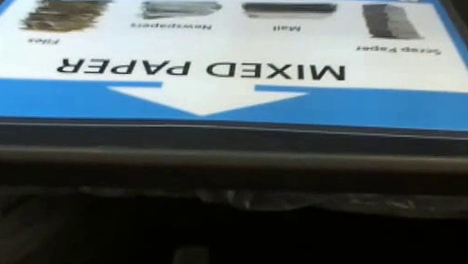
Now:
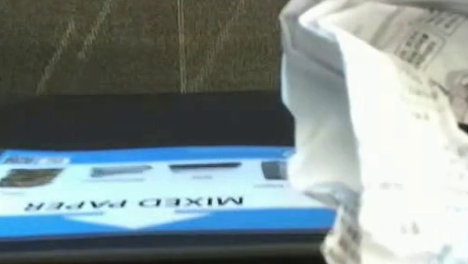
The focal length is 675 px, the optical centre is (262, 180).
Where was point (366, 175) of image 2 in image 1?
moved
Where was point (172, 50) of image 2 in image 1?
out of view
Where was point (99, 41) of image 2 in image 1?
out of view
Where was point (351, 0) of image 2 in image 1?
out of view
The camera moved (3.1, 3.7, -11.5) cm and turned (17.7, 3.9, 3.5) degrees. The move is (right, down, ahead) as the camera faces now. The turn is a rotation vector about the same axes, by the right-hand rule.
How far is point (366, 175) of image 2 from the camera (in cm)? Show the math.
In image 1: it moved, so can't triangulate
Estimated depth ≈ 12.1 cm
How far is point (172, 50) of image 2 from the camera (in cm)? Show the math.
In image 1: out of view, so can't triangulate
Estimated depth ≈ 97.7 cm
